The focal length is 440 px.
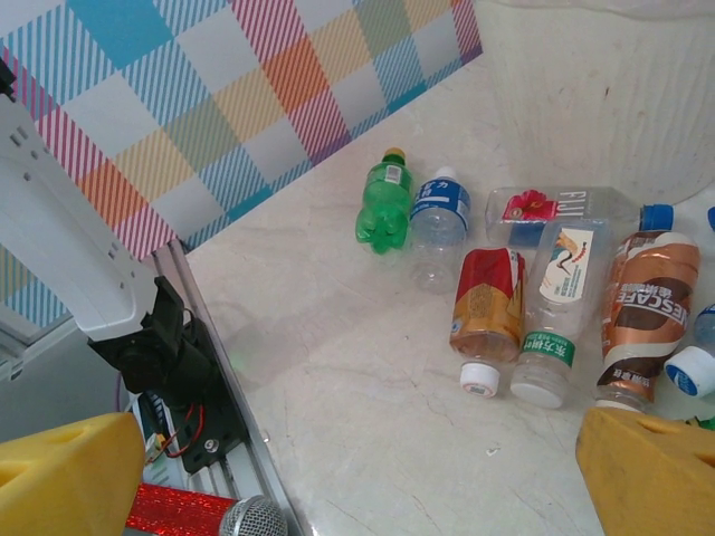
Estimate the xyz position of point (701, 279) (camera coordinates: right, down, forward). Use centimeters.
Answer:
(30.3, 0.9, 37.8)

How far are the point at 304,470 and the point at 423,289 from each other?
0.217 m

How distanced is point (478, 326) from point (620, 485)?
0.290m

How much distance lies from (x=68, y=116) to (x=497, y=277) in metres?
0.575

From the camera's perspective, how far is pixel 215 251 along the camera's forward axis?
2.199 feet

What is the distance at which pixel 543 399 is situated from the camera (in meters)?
0.338

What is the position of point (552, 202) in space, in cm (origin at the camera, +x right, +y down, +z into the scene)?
(19.4, -6.5, 42.3)

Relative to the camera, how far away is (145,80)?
595mm

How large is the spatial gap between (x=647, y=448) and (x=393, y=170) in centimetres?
49.3

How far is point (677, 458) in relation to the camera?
68 millimetres

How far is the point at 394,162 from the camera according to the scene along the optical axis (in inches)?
22.12

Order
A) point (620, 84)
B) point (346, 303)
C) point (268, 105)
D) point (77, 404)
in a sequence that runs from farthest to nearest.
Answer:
point (268, 105)
point (77, 404)
point (346, 303)
point (620, 84)

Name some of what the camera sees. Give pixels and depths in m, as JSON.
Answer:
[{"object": "red-labelled bottle", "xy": [488, 310], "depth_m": 0.369}, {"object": "green bottle", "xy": [383, 203], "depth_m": 0.508}]

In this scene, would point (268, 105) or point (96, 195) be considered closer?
point (96, 195)

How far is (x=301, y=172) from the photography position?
787 millimetres

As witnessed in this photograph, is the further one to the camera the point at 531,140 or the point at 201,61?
the point at 201,61

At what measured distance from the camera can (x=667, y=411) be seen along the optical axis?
0.320 m

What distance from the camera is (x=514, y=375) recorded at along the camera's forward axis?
1.137 feet
